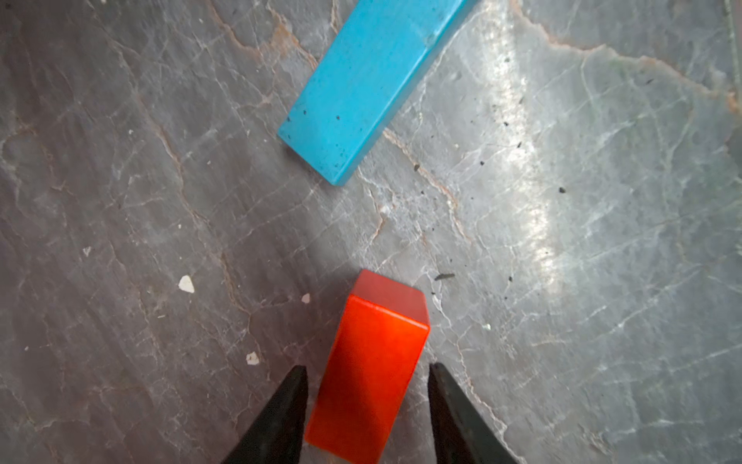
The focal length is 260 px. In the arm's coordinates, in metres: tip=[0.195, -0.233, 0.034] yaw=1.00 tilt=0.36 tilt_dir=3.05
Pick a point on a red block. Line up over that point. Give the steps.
Red block: at (385, 323)
Spot straight below the gripper: (369, 377)
Offset right in the image ~ 0.006 m
Offset up in the image ~ 0.022 m
Image right, in the arm's axes = (cos(yaw), sin(yaw)) = (cos(1.00), sin(1.00)) = (0.540, 0.841)
Image up, in the arm's axes = (-sin(yaw), cos(yaw)) = (-0.841, 0.540)
Move = offset right * image right + offset up * image up = 0.006 * (0.540, 0.841) + 0.022 * (-0.841, 0.540) = (-0.015, 0.017) m
New position = tip + move = (0.195, -0.233) + (-0.015, 0.017) = (0.180, -0.216) m
Distance to move = sqrt((-0.015)**2 + 0.017**2) = 0.023 m
Lined up to begin with (within 0.02 m)? 0.023 >= 0.02, so no
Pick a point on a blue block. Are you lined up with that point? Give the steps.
Blue block: at (390, 41)
Spot straight below the gripper: (369, 377)
Offset right in the image ~ 0.006 m
Offset up in the image ~ 0.109 m
Image right, in the arm's axes = (cos(yaw), sin(yaw)) = (cos(1.00), sin(1.00)) = (0.540, 0.841)
Image up, in the arm's axes = (-sin(yaw), cos(yaw)) = (-0.841, 0.540)
Move = offset right * image right + offset up * image up = 0.006 * (0.540, 0.841) + 0.109 * (-0.841, 0.540) = (-0.088, 0.064) m
New position = tip + move = (0.195, -0.233) + (-0.088, 0.064) = (0.107, -0.169) m
Distance to move = sqrt((-0.088)**2 + 0.064**2) = 0.109 m
Lined up (within 0.02 m)? 0.109 >= 0.02, so no
